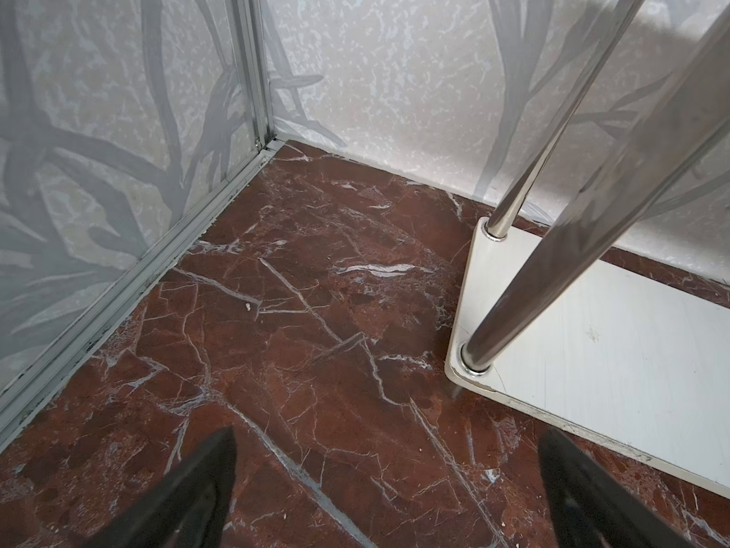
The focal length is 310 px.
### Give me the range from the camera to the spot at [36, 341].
Its depth is about 33.4 cm.

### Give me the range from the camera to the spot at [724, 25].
Its depth is about 8.3 cm.

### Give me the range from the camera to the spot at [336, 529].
Its depth is about 23.8 cm.

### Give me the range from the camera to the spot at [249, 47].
Its depth is about 45.1 cm.

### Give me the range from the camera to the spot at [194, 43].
Its depth is about 39.8 cm.

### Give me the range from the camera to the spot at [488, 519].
Its depth is about 24.6 cm.

